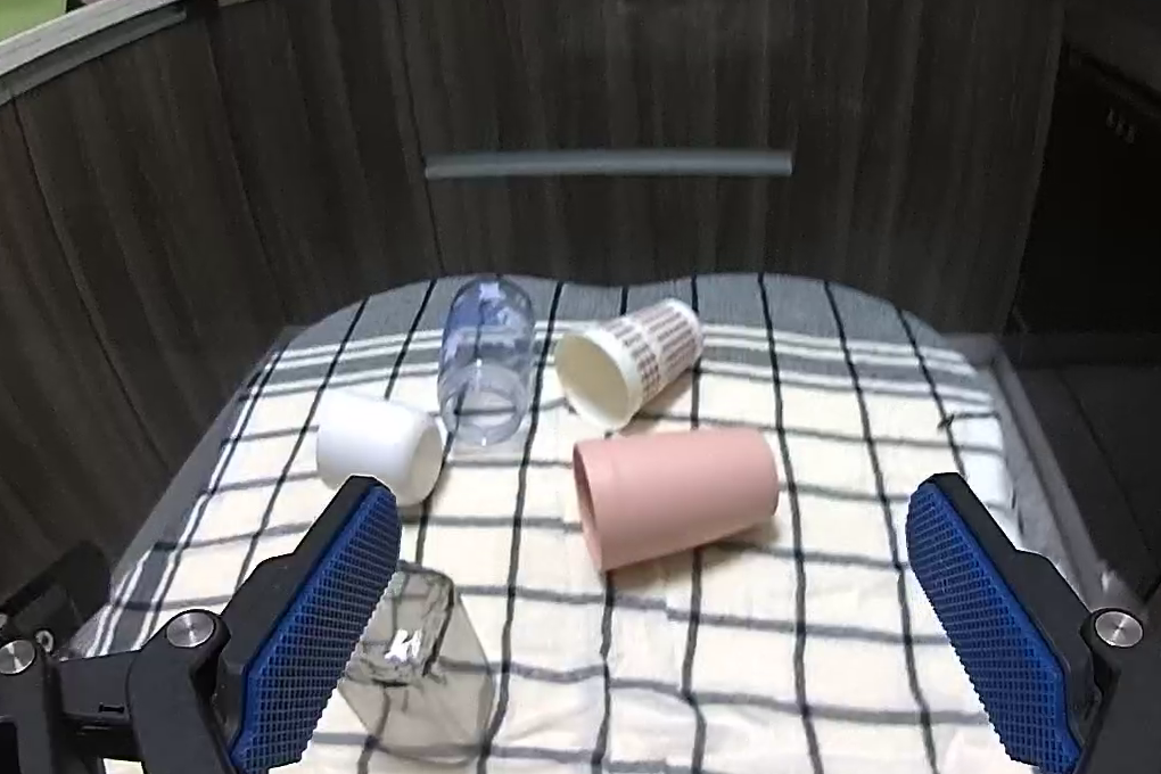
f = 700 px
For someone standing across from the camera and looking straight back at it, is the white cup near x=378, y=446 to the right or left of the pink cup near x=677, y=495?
Right.
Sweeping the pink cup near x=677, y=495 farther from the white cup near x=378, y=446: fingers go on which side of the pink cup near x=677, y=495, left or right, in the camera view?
Left.
